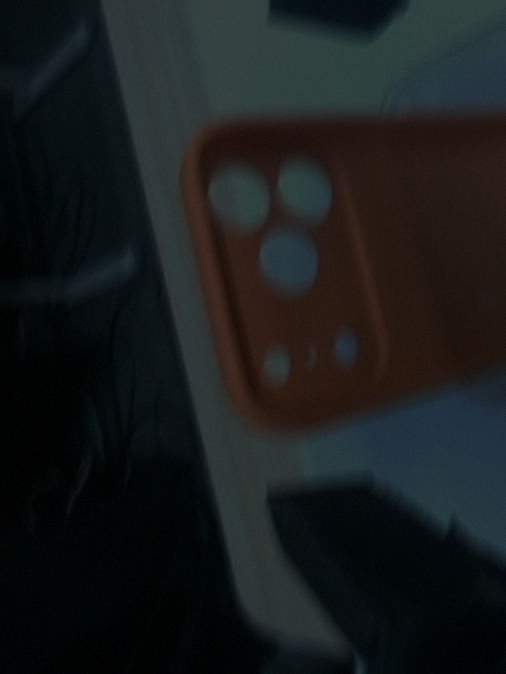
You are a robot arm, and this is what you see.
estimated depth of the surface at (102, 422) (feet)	5.1
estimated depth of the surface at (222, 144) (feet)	0.3
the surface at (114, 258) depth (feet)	4.5
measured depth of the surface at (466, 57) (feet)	0.6
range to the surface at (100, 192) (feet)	4.6
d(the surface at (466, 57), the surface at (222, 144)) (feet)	0.5
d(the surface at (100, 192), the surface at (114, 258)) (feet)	0.8
